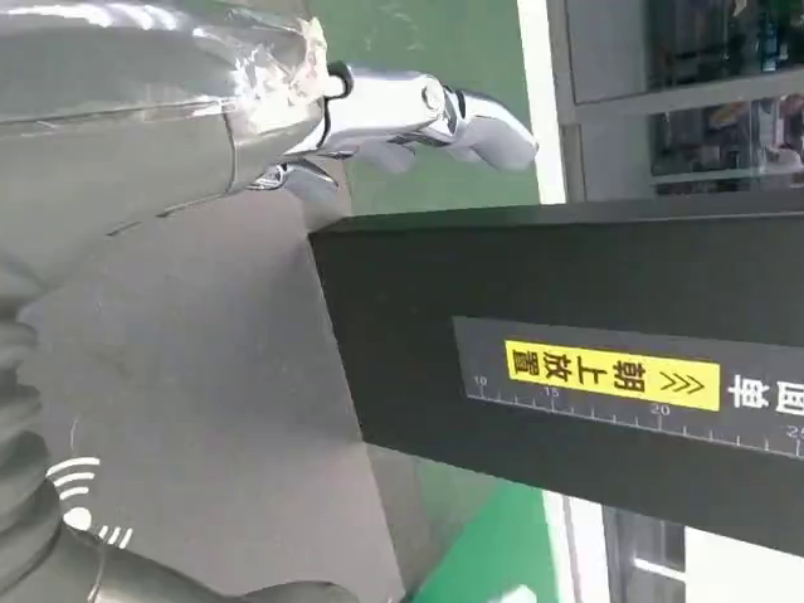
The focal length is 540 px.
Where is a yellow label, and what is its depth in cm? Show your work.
Location: (634, 377)
Endpoints: (507, 357), (718, 387)
Span in the image = √((718 − 507)² + (387 − 357)²) = 213 px
True span ≈ 9.1 cm
Distance = focal length × true span ÷ span in the image = 540 × 9.1 ÷ 213 = 23.1 cm
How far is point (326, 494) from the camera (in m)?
0.34
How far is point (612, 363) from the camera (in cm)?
23.6
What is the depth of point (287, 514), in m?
0.32
